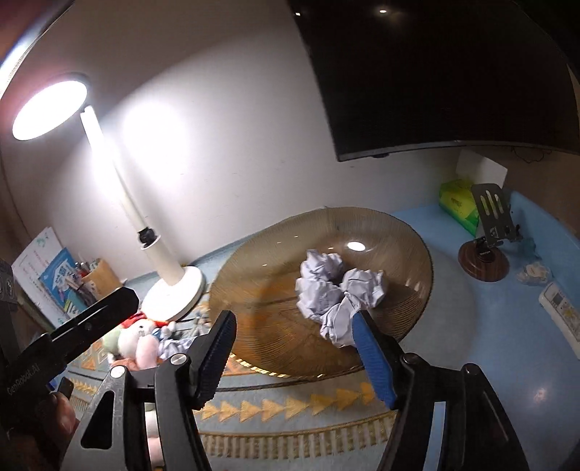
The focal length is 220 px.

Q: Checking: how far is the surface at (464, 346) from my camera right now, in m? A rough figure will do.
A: approx. 0.18 meters
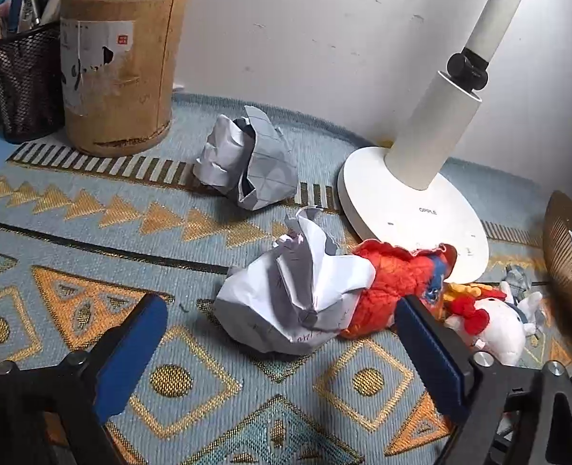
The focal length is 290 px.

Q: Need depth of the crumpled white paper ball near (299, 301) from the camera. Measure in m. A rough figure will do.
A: approx. 0.11 meters
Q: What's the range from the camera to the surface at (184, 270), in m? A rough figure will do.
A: approx. 0.15 meters
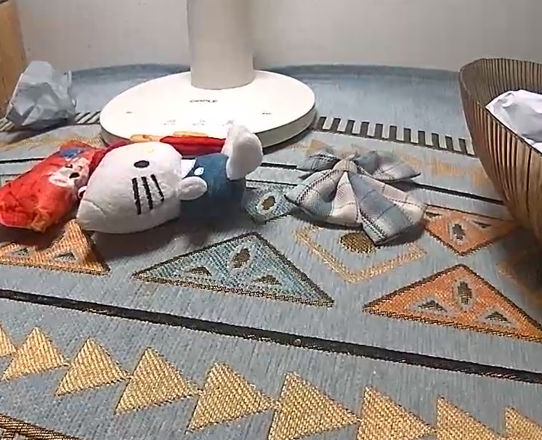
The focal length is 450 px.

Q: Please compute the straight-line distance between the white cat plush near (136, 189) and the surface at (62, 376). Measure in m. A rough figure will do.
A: approx. 0.08 meters
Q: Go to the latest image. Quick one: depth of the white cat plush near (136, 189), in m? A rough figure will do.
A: approx. 0.19 meters
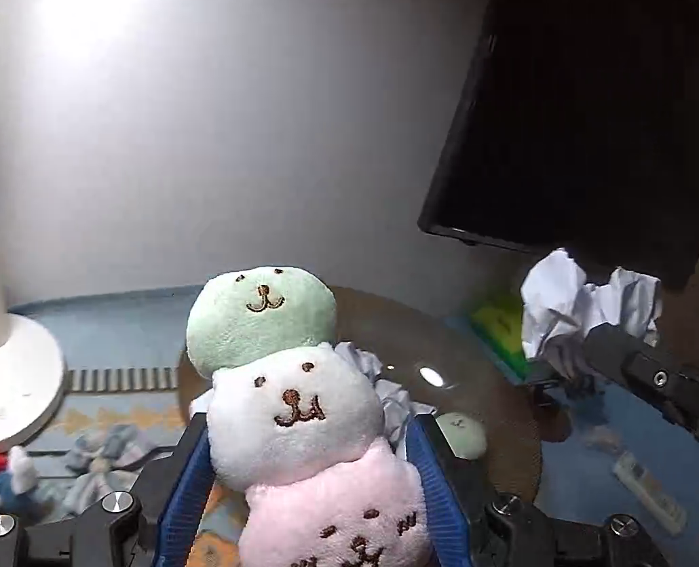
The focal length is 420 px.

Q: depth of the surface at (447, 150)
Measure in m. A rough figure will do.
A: approx. 0.32 meters
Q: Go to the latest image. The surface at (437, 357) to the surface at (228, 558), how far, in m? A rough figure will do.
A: approx. 0.25 meters
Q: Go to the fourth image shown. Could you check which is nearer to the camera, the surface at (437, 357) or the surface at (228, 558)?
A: the surface at (228, 558)
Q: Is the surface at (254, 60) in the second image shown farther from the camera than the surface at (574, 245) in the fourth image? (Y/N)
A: N
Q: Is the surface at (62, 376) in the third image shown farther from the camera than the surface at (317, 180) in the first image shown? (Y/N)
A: N
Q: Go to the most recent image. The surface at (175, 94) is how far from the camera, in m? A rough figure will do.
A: approx. 0.29 meters
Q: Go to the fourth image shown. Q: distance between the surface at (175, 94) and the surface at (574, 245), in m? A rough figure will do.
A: approx. 0.45 meters
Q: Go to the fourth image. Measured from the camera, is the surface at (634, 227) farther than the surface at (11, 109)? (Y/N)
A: Y
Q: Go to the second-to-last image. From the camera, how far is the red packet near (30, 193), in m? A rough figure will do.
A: approx. 0.21 meters
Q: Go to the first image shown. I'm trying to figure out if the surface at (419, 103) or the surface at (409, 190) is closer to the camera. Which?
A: the surface at (419, 103)
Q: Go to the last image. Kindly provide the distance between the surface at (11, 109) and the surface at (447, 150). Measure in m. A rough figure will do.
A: approx. 0.35 meters
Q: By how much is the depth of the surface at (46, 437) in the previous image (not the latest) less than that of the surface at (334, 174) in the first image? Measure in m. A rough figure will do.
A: 0.26 meters
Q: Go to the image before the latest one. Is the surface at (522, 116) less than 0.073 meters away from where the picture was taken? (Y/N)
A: N
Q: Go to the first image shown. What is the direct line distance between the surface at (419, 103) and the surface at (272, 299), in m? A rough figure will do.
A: approx. 0.35 meters
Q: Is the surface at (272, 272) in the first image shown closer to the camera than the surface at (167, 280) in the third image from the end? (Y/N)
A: N
